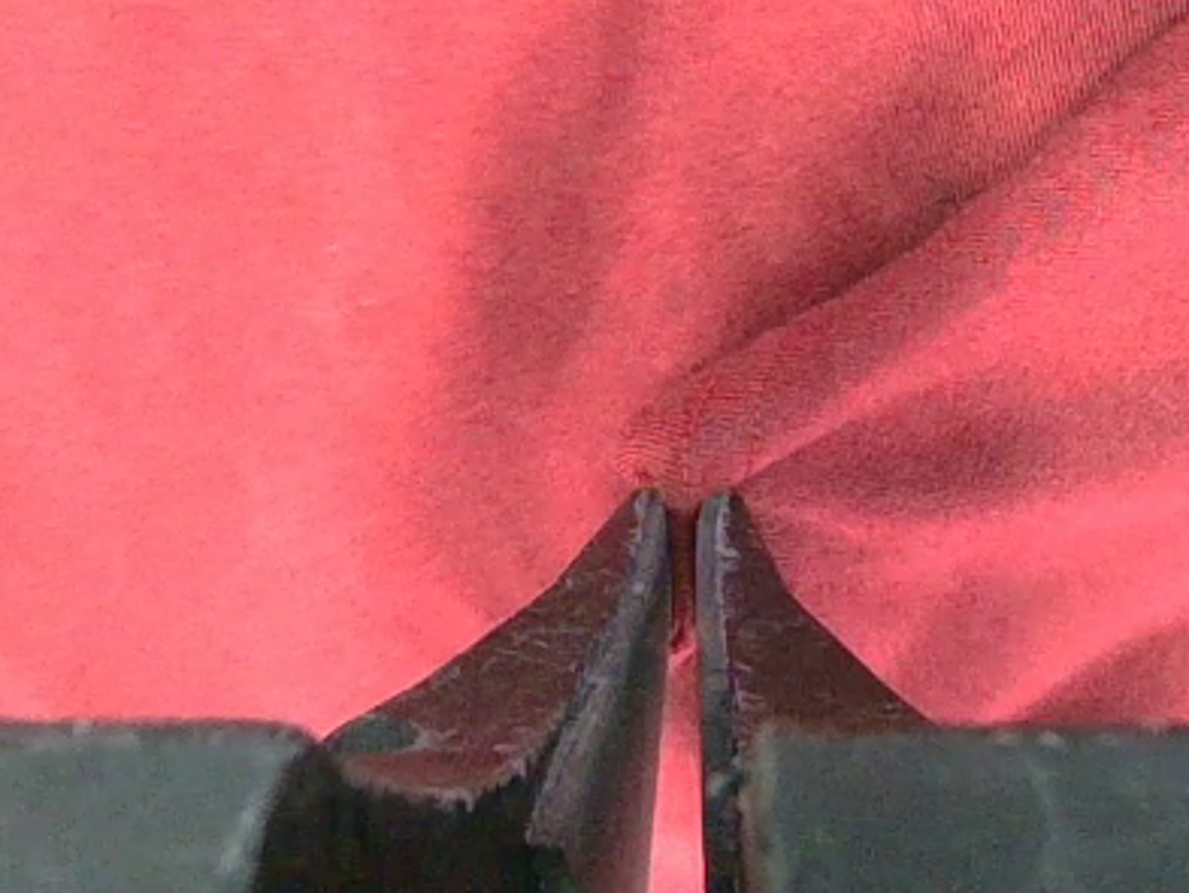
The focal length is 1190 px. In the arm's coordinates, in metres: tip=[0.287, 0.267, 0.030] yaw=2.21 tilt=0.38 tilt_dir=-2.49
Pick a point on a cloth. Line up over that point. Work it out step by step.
Cloth: pixel (1048, 119)
Going straight down, the gripper lands at: (685, 485)
Error right in the image: about 0.043 m
Error up in the image: about 0.048 m
Image right, in the arm's axes = (cos(yaw), sin(yaw)) = (cos(2.21), sin(2.21)) = (-0.597, 0.803)
Image up, in the arm's axes = (-sin(yaw), cos(yaw)) = (-0.803, -0.597)
Move = error right * image right + error up * image up = 0.043 * (-0.597, 0.803) + 0.048 * (-0.803, -0.597) = (-0.064, 0.006) m
Goal = tip + move = (0.287, 0.267) + (-0.064, 0.006) = (0.223, 0.273) m
Length of the move = sqrt((-0.064)^2 + 0.006^2) = 0.064 m
Lined up before moving (within 0.02 m)? 0.064 >= 0.02, so no
